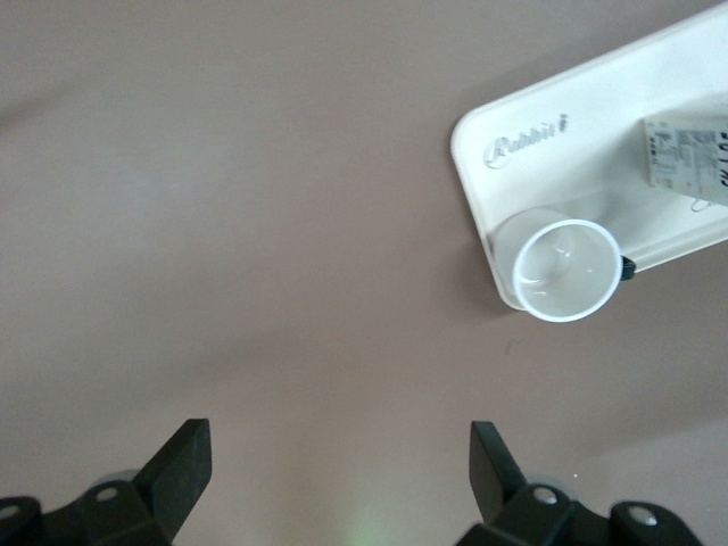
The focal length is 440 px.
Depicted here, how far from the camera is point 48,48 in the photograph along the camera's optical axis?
408 millimetres

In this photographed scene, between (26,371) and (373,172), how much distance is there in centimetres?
46.3

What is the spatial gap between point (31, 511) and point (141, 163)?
0.410 m

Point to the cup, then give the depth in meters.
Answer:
[565,271], 0.473 meters

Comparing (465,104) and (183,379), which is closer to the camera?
(465,104)

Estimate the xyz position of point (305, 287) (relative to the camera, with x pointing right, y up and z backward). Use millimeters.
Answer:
(-68, -10, -482)

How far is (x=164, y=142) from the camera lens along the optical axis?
43.4 cm

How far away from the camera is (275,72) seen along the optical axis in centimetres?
41.5

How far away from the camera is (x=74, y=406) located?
52.6 centimetres

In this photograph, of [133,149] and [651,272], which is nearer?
[133,149]

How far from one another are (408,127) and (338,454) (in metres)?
0.394

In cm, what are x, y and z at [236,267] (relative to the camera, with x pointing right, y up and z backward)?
(-14.2, 1.1, -47.4)

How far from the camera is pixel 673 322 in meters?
0.499

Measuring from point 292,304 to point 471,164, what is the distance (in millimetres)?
239

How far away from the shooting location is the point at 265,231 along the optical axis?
46.2cm

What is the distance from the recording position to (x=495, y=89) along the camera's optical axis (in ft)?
1.383

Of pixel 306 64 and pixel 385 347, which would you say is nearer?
pixel 306 64

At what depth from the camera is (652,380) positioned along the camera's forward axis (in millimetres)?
521
